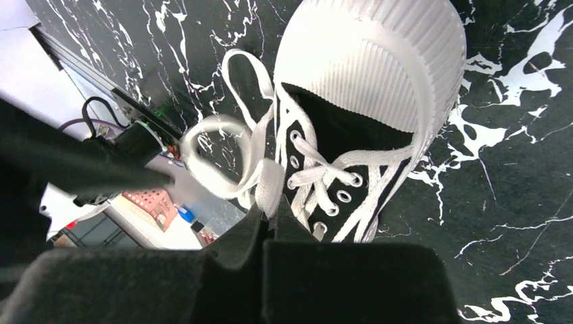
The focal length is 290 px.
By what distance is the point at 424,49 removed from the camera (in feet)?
0.331

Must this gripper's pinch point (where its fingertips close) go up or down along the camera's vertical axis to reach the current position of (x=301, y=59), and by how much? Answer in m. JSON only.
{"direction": "up", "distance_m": 0.066}

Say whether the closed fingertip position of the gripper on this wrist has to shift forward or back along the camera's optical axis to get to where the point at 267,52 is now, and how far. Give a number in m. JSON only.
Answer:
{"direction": "forward", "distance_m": 0.053}

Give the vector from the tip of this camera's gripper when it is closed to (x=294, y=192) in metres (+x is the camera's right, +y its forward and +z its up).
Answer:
(0.012, 0.028, 0.001)

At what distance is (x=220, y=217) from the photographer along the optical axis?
0.650 m

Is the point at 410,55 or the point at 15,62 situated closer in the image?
the point at 410,55

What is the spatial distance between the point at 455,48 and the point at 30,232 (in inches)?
9.27

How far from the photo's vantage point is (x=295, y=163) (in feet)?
0.576

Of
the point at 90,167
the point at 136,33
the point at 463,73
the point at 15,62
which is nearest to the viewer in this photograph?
the point at 463,73

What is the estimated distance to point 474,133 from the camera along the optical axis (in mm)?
149

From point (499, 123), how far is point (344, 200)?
0.272 ft

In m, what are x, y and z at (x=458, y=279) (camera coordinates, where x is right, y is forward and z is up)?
(0.146, 0.247, -0.098)

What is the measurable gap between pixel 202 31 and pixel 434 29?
0.604ft

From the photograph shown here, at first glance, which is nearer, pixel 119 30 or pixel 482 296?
pixel 482 296

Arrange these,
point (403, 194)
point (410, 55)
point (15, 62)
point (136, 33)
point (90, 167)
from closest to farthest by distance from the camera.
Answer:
point (410, 55) → point (90, 167) → point (403, 194) → point (136, 33) → point (15, 62)

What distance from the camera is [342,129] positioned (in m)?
0.144

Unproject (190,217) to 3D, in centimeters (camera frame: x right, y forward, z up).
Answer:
(-28.3, 86.0, -15.5)

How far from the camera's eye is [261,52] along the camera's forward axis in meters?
0.206

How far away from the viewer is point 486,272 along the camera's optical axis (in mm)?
217

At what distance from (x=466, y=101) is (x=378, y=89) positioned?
5.6 cm

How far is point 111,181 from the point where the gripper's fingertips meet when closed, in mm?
99

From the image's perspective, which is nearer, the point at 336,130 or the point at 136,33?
the point at 336,130

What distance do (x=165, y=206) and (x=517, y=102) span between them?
0.896 m

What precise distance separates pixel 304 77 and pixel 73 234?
2756 mm

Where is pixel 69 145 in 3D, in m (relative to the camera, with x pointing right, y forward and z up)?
(-0.117, 0.156, 0.011)

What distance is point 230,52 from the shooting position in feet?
0.740

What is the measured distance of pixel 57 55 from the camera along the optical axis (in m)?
0.565
